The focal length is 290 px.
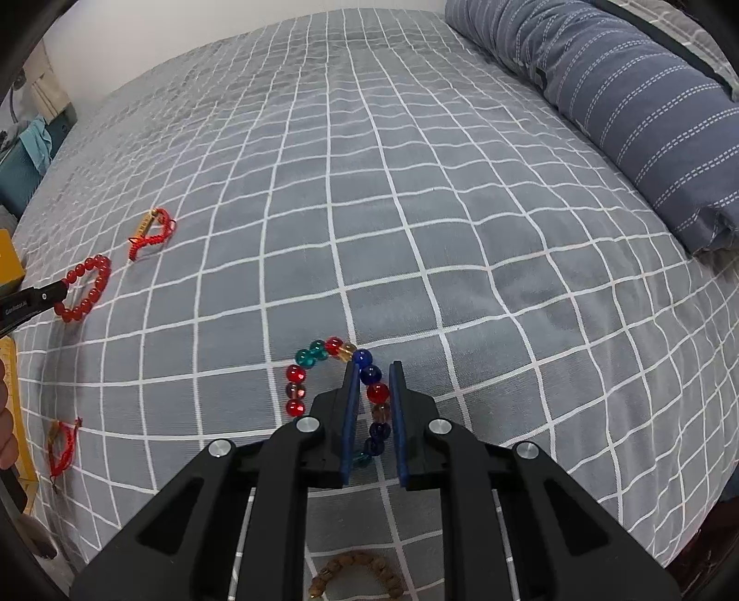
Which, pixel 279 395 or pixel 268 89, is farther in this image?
pixel 268 89

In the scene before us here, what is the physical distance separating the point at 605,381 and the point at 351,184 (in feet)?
0.792

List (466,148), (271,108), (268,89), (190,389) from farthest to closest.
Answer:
(268,89) > (271,108) > (466,148) > (190,389)

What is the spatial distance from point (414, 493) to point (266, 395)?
0.095m

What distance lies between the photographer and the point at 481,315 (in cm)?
16.4

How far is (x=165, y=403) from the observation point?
13.4cm

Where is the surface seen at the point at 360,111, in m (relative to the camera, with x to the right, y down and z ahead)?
(-0.021, -0.233, 0.291)

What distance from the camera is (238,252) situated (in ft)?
0.608

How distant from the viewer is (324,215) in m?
0.199

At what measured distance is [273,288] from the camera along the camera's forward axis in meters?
0.171

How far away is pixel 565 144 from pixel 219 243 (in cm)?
40.3

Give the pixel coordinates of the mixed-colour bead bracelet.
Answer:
(377, 394)

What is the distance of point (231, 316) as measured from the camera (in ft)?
0.532

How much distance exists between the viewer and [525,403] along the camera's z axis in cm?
13.9

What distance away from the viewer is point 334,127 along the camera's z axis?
27.1 centimetres

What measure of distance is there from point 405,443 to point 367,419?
0.072 metres

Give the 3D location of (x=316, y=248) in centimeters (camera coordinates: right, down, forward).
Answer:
(-4.1, -3.5, 18.5)

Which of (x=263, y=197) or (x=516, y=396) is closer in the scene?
(x=516, y=396)
